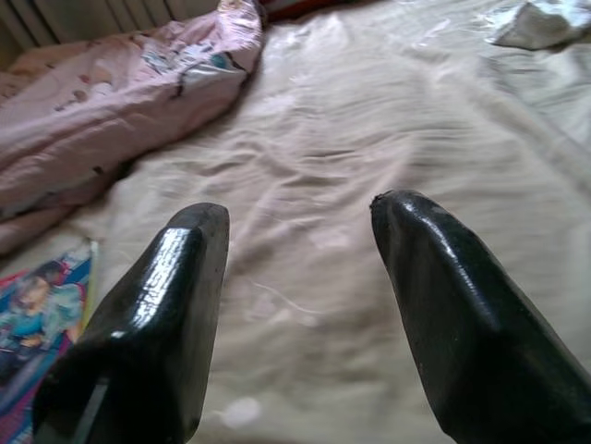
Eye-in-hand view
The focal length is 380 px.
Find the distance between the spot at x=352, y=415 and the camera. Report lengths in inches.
7.5 inches
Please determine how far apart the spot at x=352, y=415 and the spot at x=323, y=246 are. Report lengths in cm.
12.9 centimeters
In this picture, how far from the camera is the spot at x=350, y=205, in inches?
12.6 inches
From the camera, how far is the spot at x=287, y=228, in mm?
318 millimeters
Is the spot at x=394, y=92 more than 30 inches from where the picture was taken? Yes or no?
no
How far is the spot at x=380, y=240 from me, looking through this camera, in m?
0.104 meters
